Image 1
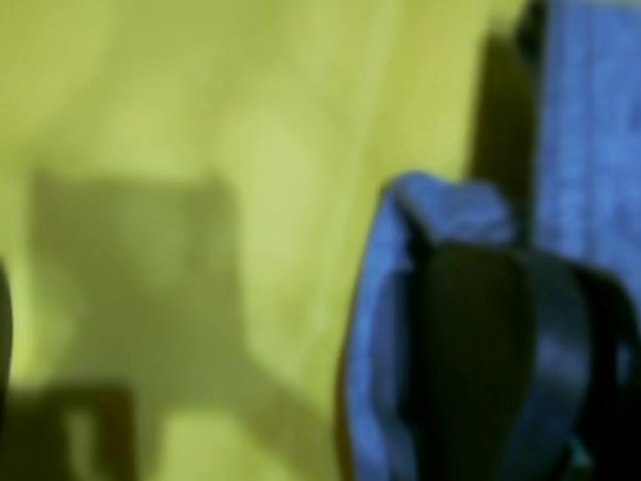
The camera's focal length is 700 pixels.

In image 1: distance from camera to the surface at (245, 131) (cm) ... 14.0
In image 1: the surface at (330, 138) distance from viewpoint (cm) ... 14.2
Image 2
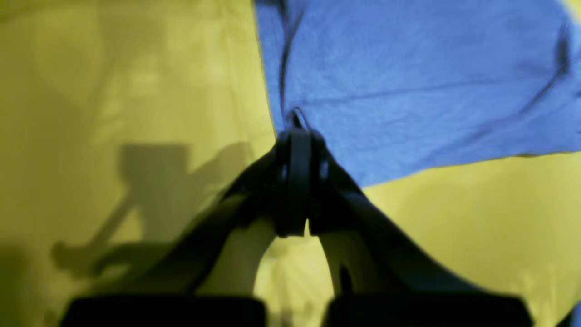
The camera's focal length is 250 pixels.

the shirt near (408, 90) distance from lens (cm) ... 24.7
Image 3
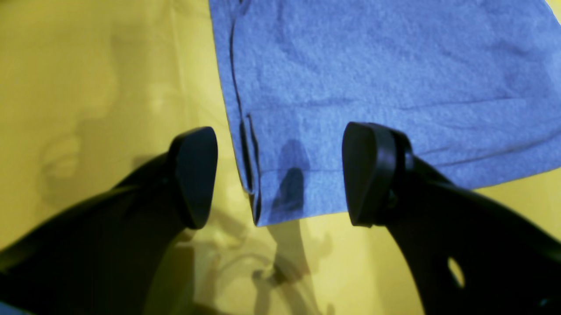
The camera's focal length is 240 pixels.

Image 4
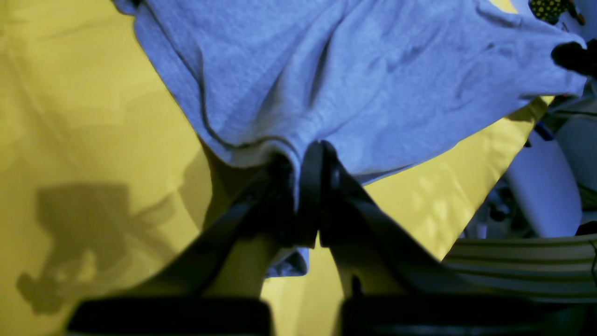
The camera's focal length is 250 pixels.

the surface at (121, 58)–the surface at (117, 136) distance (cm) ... 5.5
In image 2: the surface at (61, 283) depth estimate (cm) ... 15.5
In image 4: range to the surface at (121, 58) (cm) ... 16.9
